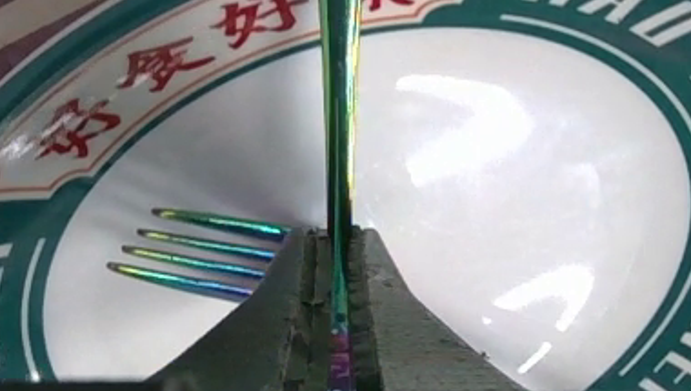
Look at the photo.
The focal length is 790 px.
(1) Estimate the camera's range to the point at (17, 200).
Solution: Estimated at 5.3 in.
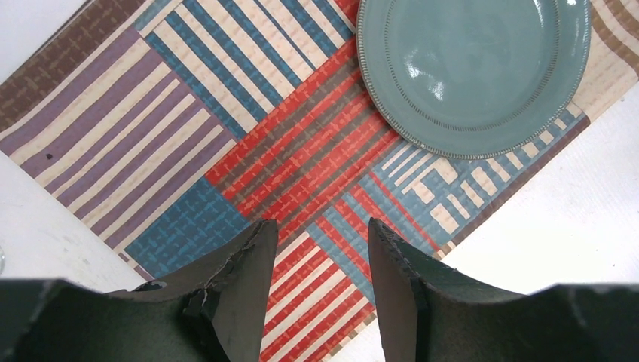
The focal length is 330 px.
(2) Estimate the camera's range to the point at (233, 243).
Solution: Estimated at 4.2 in.
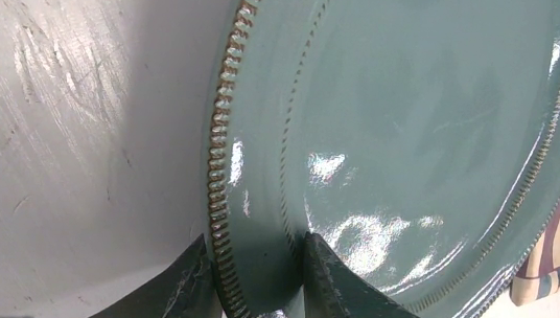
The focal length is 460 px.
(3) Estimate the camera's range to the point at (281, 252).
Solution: Estimated at 5.5 in.
